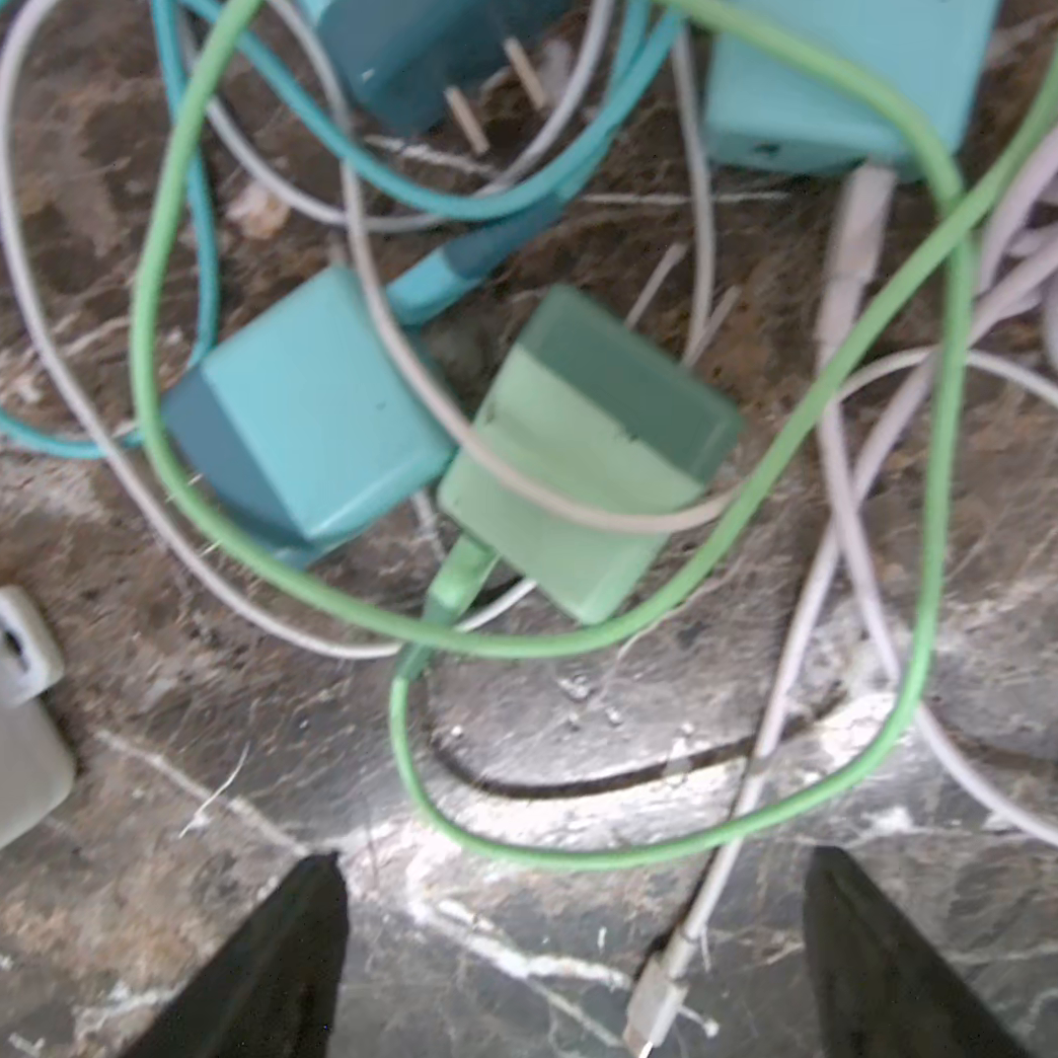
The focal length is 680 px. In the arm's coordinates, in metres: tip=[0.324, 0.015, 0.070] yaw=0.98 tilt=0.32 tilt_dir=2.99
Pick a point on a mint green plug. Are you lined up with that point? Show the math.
Mint green plug: pixel (591, 456)
Going straight down, the gripper lands at: (613, 690)
Gap right in the image ~ -0.002 m
Gap up in the image ~ 0.054 m
Image right, in the arm's axes = (cos(yaw), sin(yaw)) = (cos(0.98), sin(0.98)) = (0.557, 0.830)
Image up, in the arm's axes = (-sin(yaw), cos(yaw)) = (-0.830, 0.557)
Move = gap right * image right + gap up * image up = -0.002 * (0.557, 0.830) + 0.054 * (-0.830, 0.557) = (-0.046, 0.028) m
Goal = tip + move = (0.324, 0.015) + (-0.046, 0.028) = (0.278, 0.043) m
Length of the move = sqrt((-0.046)**2 + 0.028**2) = 0.054 m
Lined up (within 0.02 m)? 0.054 >= 0.02, so no
